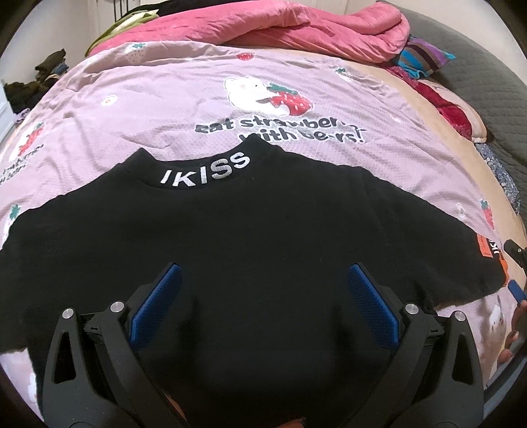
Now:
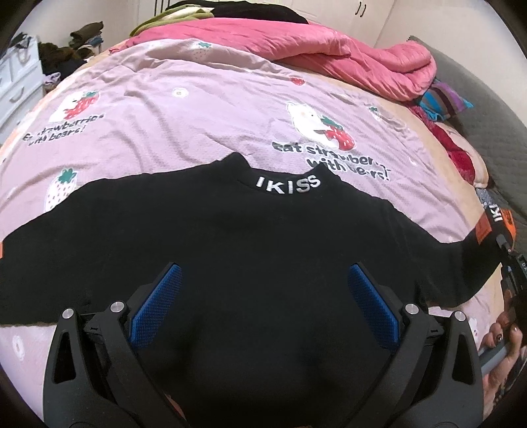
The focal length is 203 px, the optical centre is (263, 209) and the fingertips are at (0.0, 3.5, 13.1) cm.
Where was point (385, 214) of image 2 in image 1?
[359, 187]
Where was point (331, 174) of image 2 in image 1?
[268, 146]
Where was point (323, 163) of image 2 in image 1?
[259, 134]
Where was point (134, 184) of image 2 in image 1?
[50, 209]
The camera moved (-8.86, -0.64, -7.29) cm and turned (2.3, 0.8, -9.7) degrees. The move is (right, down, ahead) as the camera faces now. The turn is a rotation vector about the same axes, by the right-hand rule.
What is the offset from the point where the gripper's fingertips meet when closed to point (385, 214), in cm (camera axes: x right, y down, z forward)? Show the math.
Match in image 1: (359, 187)
Lens distortion: too large to triangulate
Estimated depth: about 27.3 cm
Right of the camera: about 18.8 cm
Down from the camera: about 0.8 cm
Offset = (right, down, depth) - fingertips = (18.8, 0.8, 27.3) - (0.0, 3.5, 13.1) = (18.8, -2.7, 14.2) cm
Is that point where the fingertips would close? no
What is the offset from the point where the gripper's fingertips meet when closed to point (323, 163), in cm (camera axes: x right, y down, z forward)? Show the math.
Match in image 1: (259, 134)
Lens distortion: small
With the camera's turn undone = (259, 134) rotated by (-2.3, -0.8, 9.7) degrees = (268, 143)
Shift in x = 268 - 323 = -55 px
Pixels from centre = 268 - 263 = 5 px
Depth = (focal length * move right - pixels from centre * move ahead) / shift = (203 * (-8.86) - 5 * (-7.29)) / (-55) = (-1798.58 - (-36.45)) / (-55) = -1762.13 / (-55) = 32.0 cm
Right of the camera: about 10.0 cm
Down from the camera: about -7.7 cm
Offset = (right, down, depth) - fingertips = (10.0, -7.7, 32.0) - (0.0, 3.5, 13.1) = (10.0, -11.2, 18.9) cm
Is that point where the fingertips would close? no
